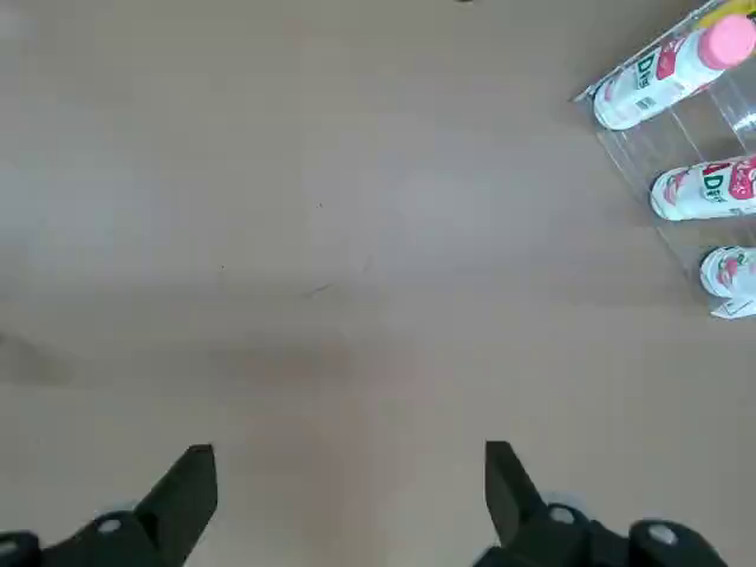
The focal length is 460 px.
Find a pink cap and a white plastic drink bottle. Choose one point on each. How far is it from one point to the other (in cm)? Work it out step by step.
Pink cap: pixel (728, 41), depth ~ 39.9 cm
White plastic drink bottle: pixel (683, 64), depth ~ 43.1 cm
Difference in the image plane ~ 1.7 cm
Depth difference = 43.1 - 39.9 = 3.2 cm
Straight-line distance = sqrt(difference in the image plane**2 + depth difference**2) = sqrt(1.7**2 + 3.2**2) = 3.6 cm
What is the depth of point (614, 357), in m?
0.61
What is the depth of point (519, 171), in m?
0.59
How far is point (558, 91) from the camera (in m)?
0.58
